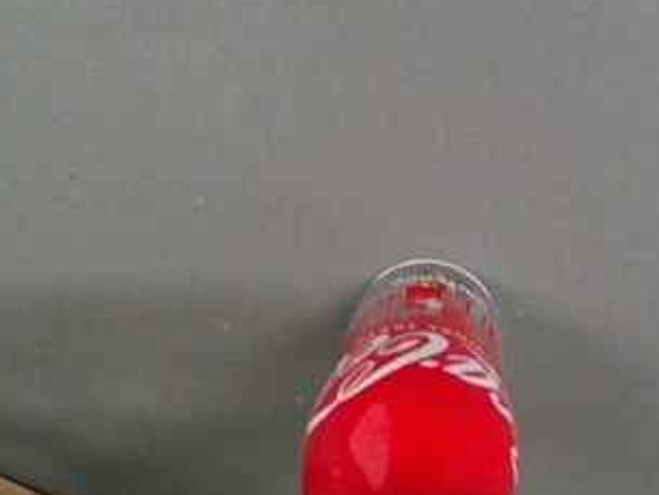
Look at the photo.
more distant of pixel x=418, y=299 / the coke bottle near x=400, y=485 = pixel x=418, y=299
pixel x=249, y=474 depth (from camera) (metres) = 0.324
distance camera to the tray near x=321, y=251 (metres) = No tray in view.
